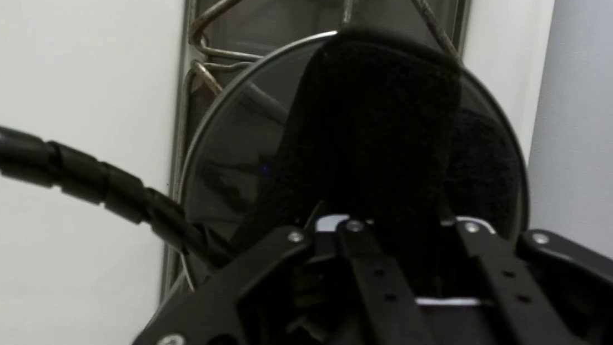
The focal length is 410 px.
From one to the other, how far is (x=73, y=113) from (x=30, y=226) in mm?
84

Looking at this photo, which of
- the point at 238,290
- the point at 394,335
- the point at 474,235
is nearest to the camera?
the point at 394,335

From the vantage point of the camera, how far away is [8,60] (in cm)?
26.9

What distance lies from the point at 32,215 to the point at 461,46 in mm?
344

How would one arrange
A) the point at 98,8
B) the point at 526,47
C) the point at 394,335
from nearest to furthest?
1. the point at 394,335
2. the point at 98,8
3. the point at 526,47

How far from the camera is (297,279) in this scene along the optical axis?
118mm

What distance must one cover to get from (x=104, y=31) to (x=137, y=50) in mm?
24

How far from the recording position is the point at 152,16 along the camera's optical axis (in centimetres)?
28.2

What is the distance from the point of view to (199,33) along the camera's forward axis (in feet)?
0.891

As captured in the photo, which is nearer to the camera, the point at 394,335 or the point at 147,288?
the point at 394,335

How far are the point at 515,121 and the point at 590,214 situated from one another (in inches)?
4.13

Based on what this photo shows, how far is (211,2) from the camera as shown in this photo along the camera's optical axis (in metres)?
0.299

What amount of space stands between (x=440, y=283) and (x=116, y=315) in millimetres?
258

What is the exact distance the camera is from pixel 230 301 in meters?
0.093

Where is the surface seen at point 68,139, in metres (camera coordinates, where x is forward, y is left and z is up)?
(0.282, 0.163, 0.022)

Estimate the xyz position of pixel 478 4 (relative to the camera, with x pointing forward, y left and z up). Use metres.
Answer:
(0.327, -0.140, 0.137)

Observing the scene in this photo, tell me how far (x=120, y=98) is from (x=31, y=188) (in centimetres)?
8.6

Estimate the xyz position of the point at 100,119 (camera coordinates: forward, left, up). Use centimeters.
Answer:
(28.4, 14.2, 3.7)

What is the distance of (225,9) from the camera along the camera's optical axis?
0.861 feet

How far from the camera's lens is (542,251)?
0.115 m

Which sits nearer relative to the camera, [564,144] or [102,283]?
[102,283]

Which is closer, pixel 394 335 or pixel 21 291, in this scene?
pixel 394 335

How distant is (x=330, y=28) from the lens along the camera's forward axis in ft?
1.075
